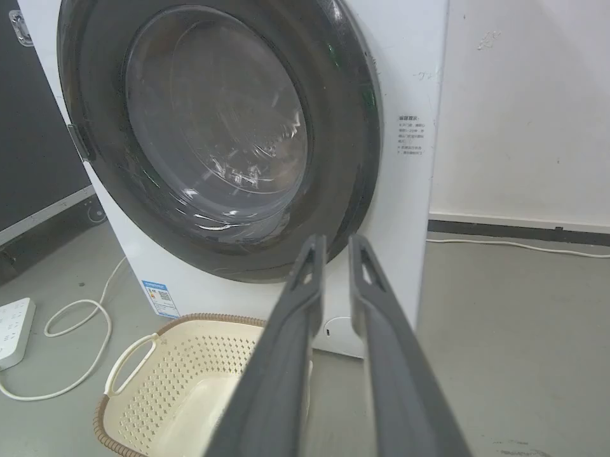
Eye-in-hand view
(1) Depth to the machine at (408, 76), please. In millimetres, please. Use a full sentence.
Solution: In camera coordinates, the machine at (408, 76) has a depth of 328 mm.
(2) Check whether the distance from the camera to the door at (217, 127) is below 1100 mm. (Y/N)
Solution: Y
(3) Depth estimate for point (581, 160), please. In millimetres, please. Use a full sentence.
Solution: Along the camera's viewing axis, point (581, 160) is 746 mm out.
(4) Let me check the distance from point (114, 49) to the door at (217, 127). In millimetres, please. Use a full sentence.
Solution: A straight line from point (114, 49) to the door at (217, 127) would be 166 mm long.
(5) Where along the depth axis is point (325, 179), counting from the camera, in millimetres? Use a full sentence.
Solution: The camera sees point (325, 179) at a depth of 386 mm.
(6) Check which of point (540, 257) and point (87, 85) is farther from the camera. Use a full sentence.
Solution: In this photo, of point (540, 257) and point (87, 85), the more distant one is point (540, 257).
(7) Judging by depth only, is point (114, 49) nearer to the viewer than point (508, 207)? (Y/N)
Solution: Y
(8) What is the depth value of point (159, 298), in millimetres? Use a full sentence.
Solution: The range from the camera to point (159, 298) is 748 mm.
